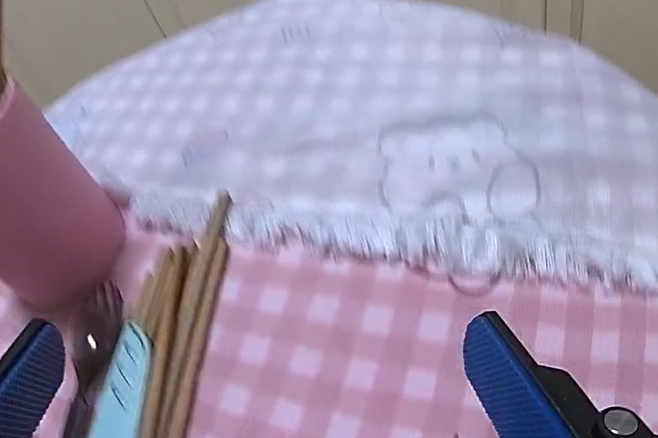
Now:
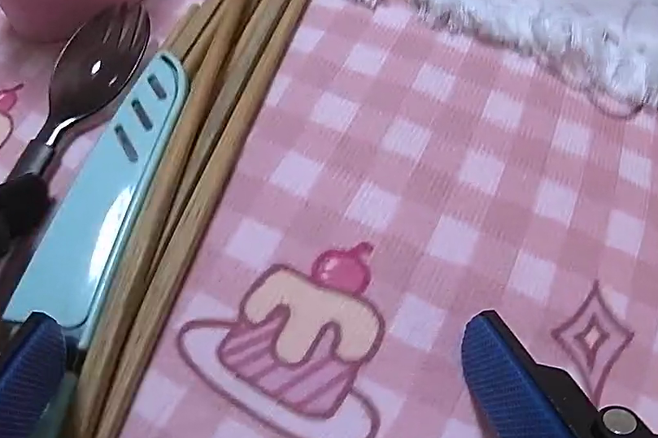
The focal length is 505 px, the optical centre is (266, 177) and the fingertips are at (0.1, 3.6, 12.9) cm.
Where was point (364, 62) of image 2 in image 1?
[272, 302]
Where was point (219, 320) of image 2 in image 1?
out of view
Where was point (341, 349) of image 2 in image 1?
out of view
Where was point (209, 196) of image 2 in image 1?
[181, 422]
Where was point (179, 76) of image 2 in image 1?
[144, 342]
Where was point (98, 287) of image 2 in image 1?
out of view
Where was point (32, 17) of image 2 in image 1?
[33, 293]
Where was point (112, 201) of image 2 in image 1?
[119, 437]
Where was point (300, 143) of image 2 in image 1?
[234, 376]
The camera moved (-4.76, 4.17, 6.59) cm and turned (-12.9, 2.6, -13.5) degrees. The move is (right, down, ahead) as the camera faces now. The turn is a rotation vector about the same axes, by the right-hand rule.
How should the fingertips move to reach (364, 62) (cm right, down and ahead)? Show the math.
Match in image 1: (272, 302)
Lens distortion: small
Without the rotation = (272, 302) rotated by (12.9, -2.6, 13.5) degrees = (234, 182)
Shift in x = 234 - 364 = -130 px
Pixels from centre = 234 - 266 = -32 px
Depth = (focal length · move right - pixels from centre · move ahead) / shift = (505 · (-4.76) - (-32) · 6.59) / (-130) = (-2403.8 - (-210.88)) / (-130) = -2192.92 / (-130) = 16.9 cm
Right of the camera ≈ 3.4 cm
Down from the camera ≈ -3.9 cm
From the fingertips = (right, down, depth) - fingertips = (3.4, -3.9, 16.9) - (0.1, 3.6, 12.9) = (3.3, -7.5, 4.0) cm
If I closed now, would that point be between the fingertips? no
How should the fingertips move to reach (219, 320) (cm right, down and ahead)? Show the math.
Match in image 1: out of view, so can't triangulate
Estimated depth ≈ 12.6 cm
Right of the camera = (x - centre x) · depth / focal length = (219 - 266) · 12.6 / 505 = -1.2 cm
Down from the camera = (y - centre y) · depth / focal length = (320 - 177) · 12.6 / 505 = 3.6 cm
From the fingertips = (right, down, depth) - fingertips = (-1.2, 3.6, 12.6) - (0.1, 3.6, 12.9) = (-1.3, 0.0, -0.3) cm
If I closed now, would that point be between the fingertips? yes
